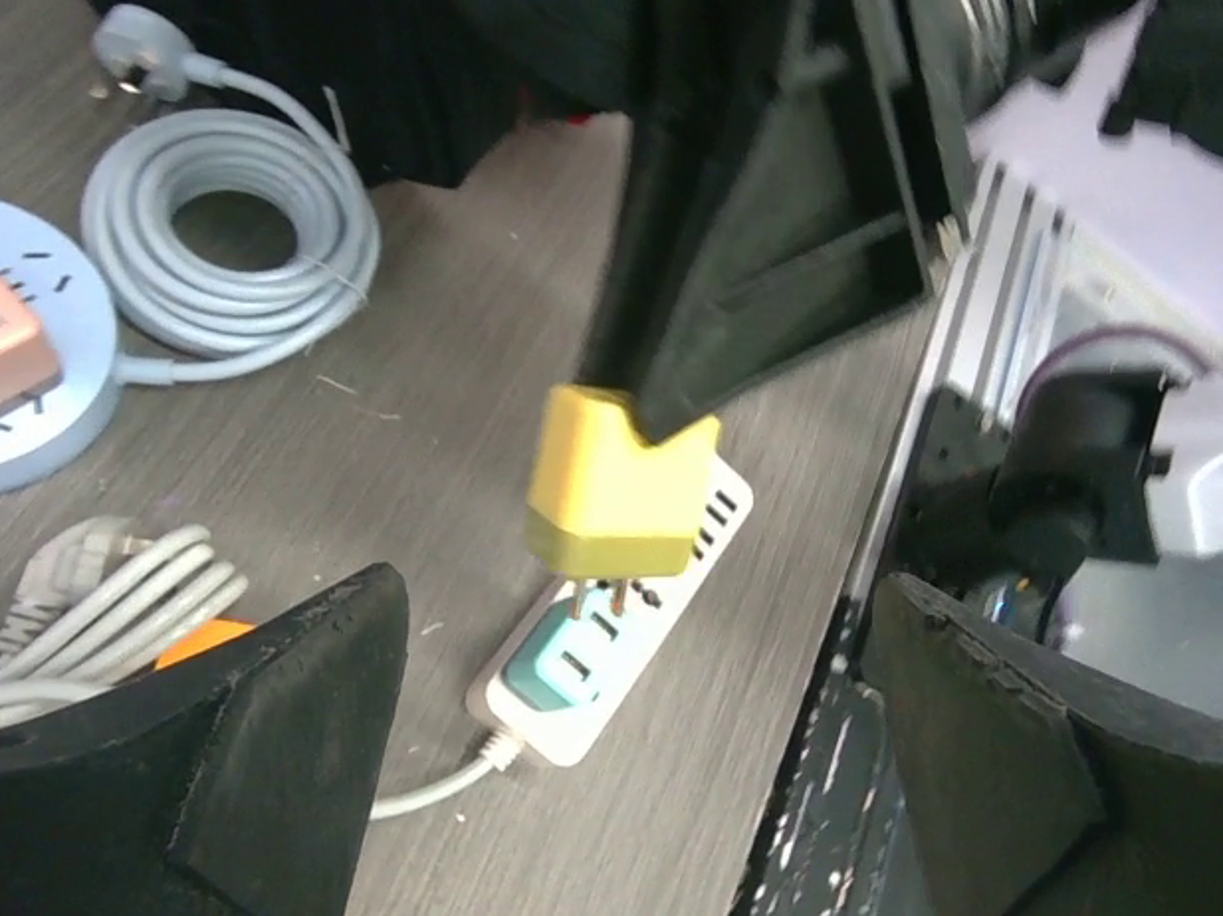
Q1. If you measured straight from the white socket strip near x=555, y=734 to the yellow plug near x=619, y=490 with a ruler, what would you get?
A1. 6.5 inches

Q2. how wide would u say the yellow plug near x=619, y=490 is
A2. 1.7 inches

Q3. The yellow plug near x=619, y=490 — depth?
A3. 8.1 inches

